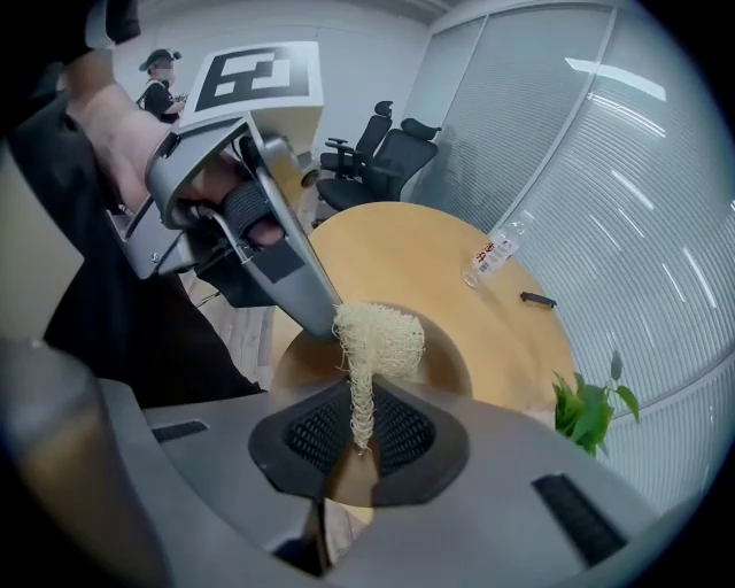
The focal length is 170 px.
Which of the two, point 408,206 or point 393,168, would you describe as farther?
point 393,168

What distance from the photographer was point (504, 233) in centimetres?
31.5

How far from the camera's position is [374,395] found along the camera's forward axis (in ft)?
0.291

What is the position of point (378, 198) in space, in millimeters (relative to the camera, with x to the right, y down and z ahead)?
(81, -679, 1199)

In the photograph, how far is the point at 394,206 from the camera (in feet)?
1.984

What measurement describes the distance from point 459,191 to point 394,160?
0.580 meters

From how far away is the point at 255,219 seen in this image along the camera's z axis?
7.1 cm

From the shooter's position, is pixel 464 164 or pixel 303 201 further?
pixel 303 201

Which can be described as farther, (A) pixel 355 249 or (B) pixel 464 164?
(B) pixel 464 164

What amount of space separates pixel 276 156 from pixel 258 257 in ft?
0.169

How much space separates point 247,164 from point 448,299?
0.409 metres

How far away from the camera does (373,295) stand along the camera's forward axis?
33.0cm

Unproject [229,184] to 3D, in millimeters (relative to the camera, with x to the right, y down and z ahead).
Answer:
(-67, -51, 63)

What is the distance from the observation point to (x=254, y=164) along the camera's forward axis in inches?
2.40

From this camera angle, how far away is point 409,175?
1.145 meters

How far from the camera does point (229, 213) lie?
0.066 m

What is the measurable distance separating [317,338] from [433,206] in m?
1.681

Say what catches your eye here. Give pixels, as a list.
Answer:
- bowl (454, 356)
